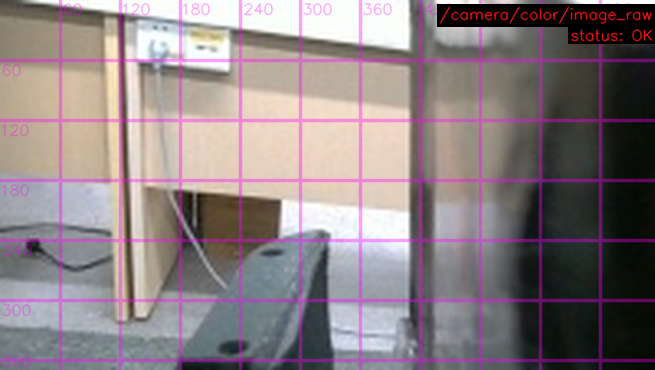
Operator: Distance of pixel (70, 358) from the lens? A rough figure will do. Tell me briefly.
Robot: About 153 cm.
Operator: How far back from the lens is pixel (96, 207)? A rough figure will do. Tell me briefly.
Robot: Around 219 cm.
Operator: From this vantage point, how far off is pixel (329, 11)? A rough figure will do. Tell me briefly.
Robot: The depth is 138 cm.
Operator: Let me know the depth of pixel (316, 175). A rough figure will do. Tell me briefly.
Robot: 151 cm.
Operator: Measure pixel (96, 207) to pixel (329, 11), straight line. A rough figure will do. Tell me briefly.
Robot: Roughly 112 cm in a straight line.
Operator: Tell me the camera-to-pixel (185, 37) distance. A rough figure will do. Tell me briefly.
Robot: Pixel (185, 37) sits about 141 cm away.
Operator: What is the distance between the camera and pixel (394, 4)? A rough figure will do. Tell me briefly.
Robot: It's roughly 148 cm from the lens.
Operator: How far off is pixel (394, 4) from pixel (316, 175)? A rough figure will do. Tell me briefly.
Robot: ~38 cm
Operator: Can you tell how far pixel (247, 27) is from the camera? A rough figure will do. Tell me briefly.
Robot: Estimated at 139 cm.
